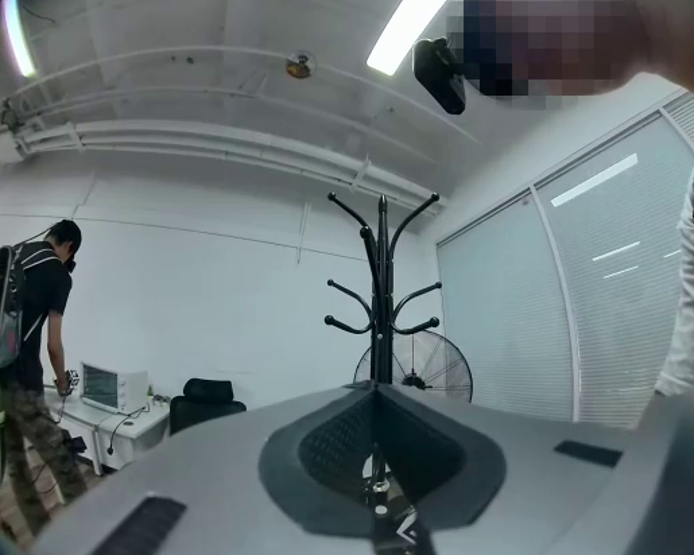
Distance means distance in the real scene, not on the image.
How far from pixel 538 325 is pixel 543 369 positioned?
0.941 feet

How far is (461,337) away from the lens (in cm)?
150.1

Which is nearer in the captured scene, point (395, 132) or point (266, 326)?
point (266, 326)

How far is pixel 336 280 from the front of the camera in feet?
6.068

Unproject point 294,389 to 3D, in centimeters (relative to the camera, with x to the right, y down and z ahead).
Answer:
(-42.1, 85.7, 142.7)

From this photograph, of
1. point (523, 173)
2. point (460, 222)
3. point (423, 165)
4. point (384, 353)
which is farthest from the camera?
point (423, 165)

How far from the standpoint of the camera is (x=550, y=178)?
3.041 ft

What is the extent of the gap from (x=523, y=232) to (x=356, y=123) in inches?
69.69

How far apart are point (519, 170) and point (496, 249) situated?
27.18 inches

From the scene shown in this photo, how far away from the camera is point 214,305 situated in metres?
1.463

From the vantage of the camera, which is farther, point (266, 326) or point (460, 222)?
point (460, 222)

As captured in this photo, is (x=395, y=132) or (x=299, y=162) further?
(x=395, y=132)

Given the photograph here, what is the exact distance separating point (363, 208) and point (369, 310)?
1.905 m

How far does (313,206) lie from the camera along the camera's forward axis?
6.661 ft

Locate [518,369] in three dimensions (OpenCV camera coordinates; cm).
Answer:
(112.5, 61.2, 99.0)

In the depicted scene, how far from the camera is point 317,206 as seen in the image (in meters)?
2.046

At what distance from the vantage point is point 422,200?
6.303ft

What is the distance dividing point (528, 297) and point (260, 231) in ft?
7.133

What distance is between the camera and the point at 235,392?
4.269 ft

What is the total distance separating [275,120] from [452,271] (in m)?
2.402

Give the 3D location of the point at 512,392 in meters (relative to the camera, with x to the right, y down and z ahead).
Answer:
(1.099, 0.777, 0.975)

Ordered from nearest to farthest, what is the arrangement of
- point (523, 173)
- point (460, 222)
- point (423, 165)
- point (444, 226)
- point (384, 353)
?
1. point (384, 353)
2. point (523, 173)
3. point (460, 222)
4. point (444, 226)
5. point (423, 165)

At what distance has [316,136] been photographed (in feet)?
6.485
